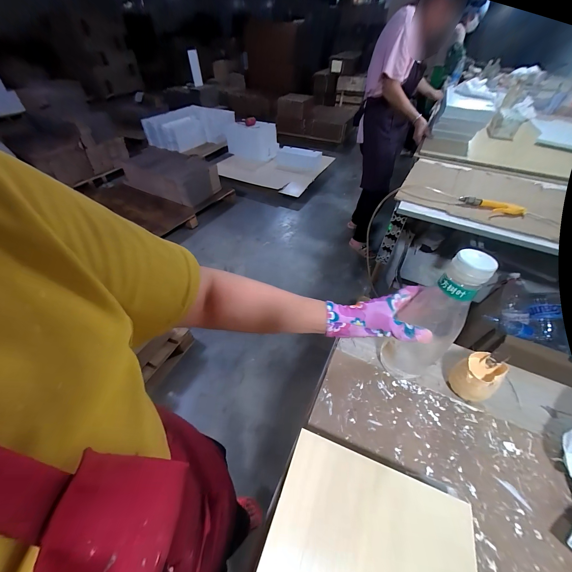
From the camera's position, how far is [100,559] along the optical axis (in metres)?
0.125

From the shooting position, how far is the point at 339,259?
2.177m

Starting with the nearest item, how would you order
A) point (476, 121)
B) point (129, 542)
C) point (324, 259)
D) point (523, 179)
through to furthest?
point (129, 542)
point (523, 179)
point (476, 121)
point (324, 259)

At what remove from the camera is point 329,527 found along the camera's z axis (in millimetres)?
262

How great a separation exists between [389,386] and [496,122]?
170.9cm

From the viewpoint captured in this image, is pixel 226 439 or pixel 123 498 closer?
pixel 123 498

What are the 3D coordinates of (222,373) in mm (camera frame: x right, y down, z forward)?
(-362, 497, 1378)

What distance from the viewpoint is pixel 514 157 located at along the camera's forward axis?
139.9 centimetres

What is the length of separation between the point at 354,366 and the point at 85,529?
37.2cm

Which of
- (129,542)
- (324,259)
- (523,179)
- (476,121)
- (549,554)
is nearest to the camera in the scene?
(129,542)

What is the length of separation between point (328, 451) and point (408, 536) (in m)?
0.104

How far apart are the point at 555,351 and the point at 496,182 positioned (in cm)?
72.4

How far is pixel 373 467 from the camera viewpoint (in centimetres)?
28.9

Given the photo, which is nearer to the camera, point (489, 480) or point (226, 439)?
point (489, 480)

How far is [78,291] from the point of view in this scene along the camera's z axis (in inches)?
5.82

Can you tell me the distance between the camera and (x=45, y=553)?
106mm

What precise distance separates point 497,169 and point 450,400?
3.792 feet

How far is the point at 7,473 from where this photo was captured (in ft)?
0.339

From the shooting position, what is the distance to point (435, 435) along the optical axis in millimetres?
354

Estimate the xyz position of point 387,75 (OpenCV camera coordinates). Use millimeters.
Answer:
(527, -1095, 1261)

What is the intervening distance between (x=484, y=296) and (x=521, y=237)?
1.868 ft

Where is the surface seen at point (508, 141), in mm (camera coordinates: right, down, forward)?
(1235, -804, 1347)

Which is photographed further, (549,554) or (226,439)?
(226,439)
